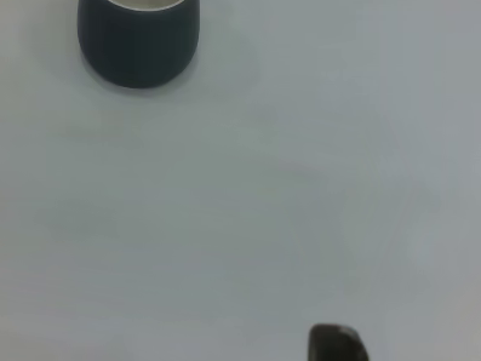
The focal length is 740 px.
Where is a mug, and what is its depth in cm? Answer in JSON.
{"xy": [126, 11], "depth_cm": 50.3}
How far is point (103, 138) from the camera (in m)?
0.538
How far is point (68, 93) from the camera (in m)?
0.555
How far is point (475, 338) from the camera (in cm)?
49.1
